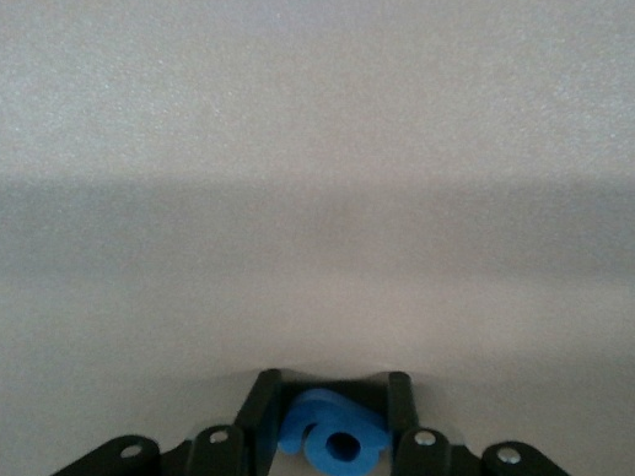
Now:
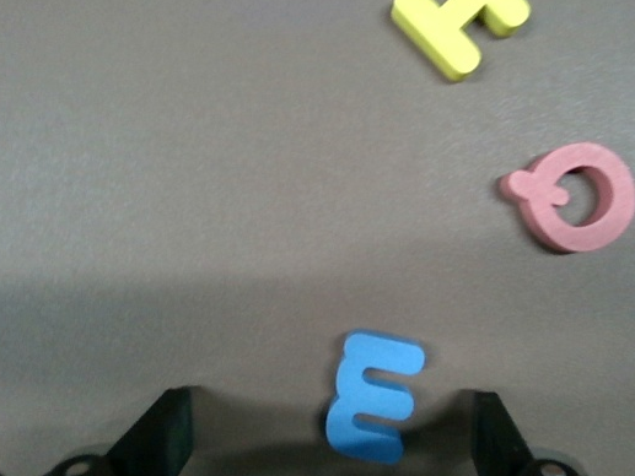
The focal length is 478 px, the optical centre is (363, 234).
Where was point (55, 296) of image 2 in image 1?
[622, 309]
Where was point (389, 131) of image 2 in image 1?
out of view
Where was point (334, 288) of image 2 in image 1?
out of view
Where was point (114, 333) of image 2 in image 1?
out of view
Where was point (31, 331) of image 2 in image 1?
[594, 339]
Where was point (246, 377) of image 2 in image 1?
out of view
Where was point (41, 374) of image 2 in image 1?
[596, 378]
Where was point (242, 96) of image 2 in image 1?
out of view
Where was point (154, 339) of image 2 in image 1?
out of view
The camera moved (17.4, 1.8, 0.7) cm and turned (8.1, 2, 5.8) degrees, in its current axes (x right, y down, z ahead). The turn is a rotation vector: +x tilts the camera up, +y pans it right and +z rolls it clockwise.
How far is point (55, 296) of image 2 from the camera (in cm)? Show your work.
Same point in image 1: (622, 309)
Lens distortion: small
Without the rotation = (622, 309) rotated by (-8.1, -2, -5.8) degrees = (618, 352)
Parallax in x = 618 − 55 = 563 px
Pixels from centre = 618 − 363 = 255 px
Depth = (focal length × move right − pixels from centre × move ahead) ÷ parallax = (478 × 17.4 − 255 × 0.7) ÷ 563 = (8317.2 − 178.5) ÷ 563 = 8138.7 ÷ 563 = 14.5 cm
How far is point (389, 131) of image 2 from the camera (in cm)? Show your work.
Same point in image 1: out of view, so can't triangulate
Estimated depth ≈ 14.6 cm
